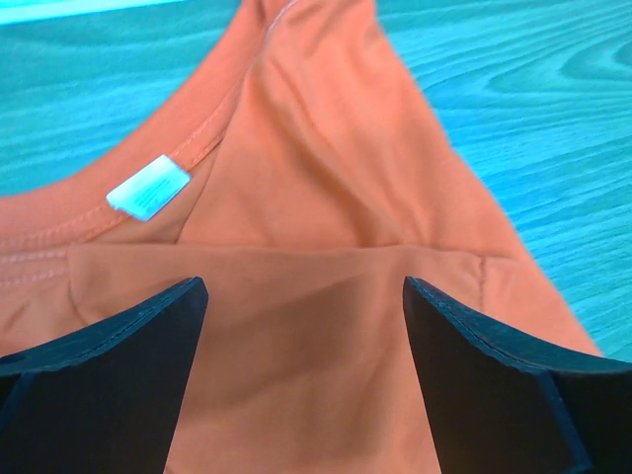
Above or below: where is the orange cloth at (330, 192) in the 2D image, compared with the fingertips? above
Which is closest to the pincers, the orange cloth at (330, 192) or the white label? orange cloth
